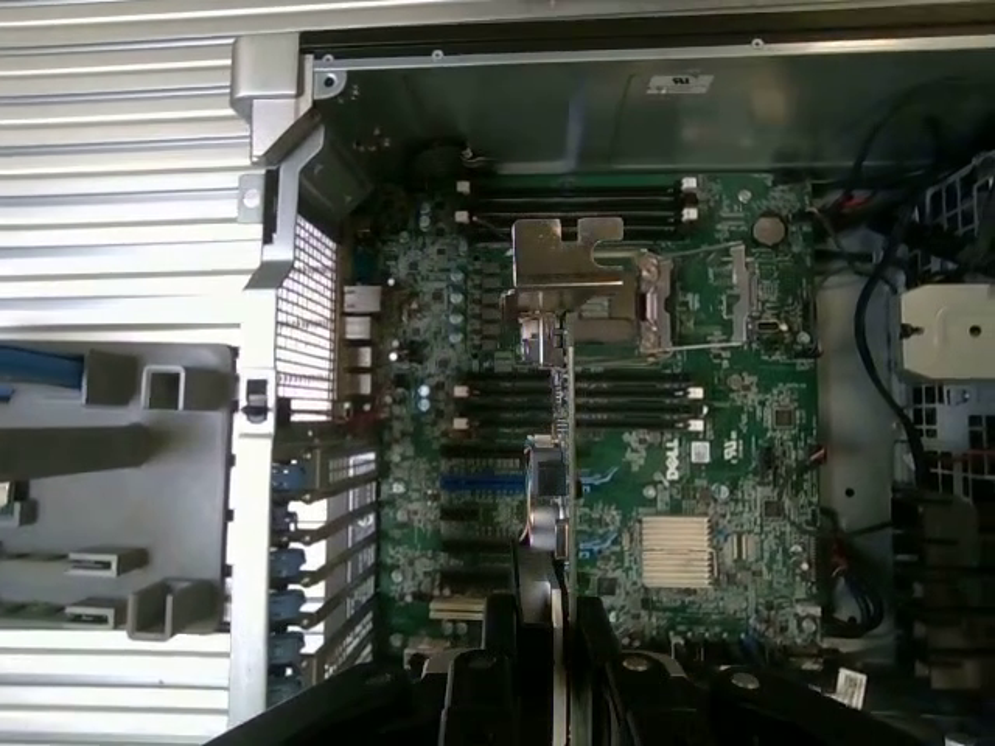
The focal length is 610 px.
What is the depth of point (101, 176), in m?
0.463
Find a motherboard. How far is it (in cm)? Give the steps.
Position in the image: (700, 451)
Endpoints: (383, 418), (815, 414)
Size in pixels = √((815 − 383)² + (418 − 414)²) = 432 px
True size ≈ 28.5 cm
Distance from the camera = focal length × true size ÷ size in pixels = 610 × 28.5 ÷ 432 = 40.2 cm
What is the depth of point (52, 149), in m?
0.469
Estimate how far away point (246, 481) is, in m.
0.265
